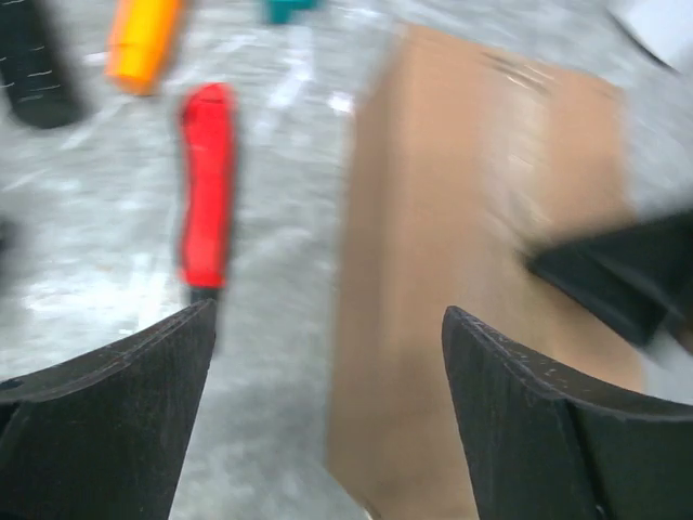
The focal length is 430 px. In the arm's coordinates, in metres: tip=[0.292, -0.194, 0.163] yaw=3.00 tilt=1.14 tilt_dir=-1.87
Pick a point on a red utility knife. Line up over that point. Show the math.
Red utility knife: at (208, 130)
Going straight down, the gripper lands at: (265, 337)
Gap right in the image ≈ -0.049 m
Gap up in the image ≈ 0.132 m
Image right, in the arm's axes = (cos(yaw), sin(yaw)) = (cos(3.00), sin(3.00)) = (-0.990, 0.141)
Image up, in the arm's axes = (-sin(yaw), cos(yaw)) = (-0.141, -0.990)
Move = gap right * image right + gap up * image up = -0.049 * (-0.990, 0.141) + 0.132 * (-0.141, -0.990) = (0.030, -0.138) m
Goal = tip + move = (0.292, -0.194) + (0.030, -0.138) = (0.322, -0.332) m
Length of the move = sqrt(0.030^2 + (-0.138)^2) = 0.141 m
Lined up already (within 0.02 m)? 0.141 >= 0.02, so no
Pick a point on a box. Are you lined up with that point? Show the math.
Box: at (487, 159)
Going straight down, the gripper lands at: (265, 337)
Gap right in the image ≈ 0.104 m
Gap up in the image ≈ 0.097 m
Image right, in the arm's axes = (cos(yaw), sin(yaw)) = (cos(3.00), sin(3.00)) = (-0.990, 0.141)
Image up, in the arm's axes = (-sin(yaw), cos(yaw)) = (-0.141, -0.990)
Move = gap right * image right + gap up * image up = 0.104 * (-0.990, 0.141) + 0.097 * (-0.141, -0.990) = (-0.117, -0.081) m
Goal = tip + move = (0.292, -0.194) + (-0.117, -0.081) = (0.175, -0.275) m
Length of the move = sqrt((-0.117)^2 + (-0.081)^2) = 0.142 m
Lined up (within 0.02 m)? 0.142 >= 0.02, so no
